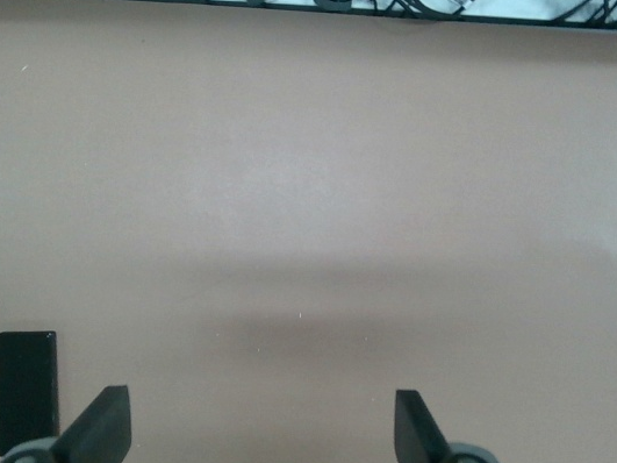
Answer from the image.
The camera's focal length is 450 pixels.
- Depth reading at the point at (52, 321) (millimeters)? A rough figure will do. Format: JSON
- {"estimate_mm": 557}
- What's the camera's distance to the point at (533, 305) (millimeters)? A rough figure will do. Format: JSON
- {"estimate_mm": 589}
- Need depth of the point at (143, 135) from the camera. (Unit: millimeters) A rough figure will do. Format: JSON
- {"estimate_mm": 555}
- How far away from the viewer does the point at (229, 335) sit (millimeters)? A rough figure will do. Format: JSON
- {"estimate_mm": 569}
- Give me the depth of the point at (560, 79). (Unit: millimeters) A rough figure will do. Format: JSON
- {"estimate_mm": 581}
- What is the true 3D distance from the point at (143, 135) to the point at (52, 321) (millimeters)? A rough figure will do. Format: JSON
- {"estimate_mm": 262}
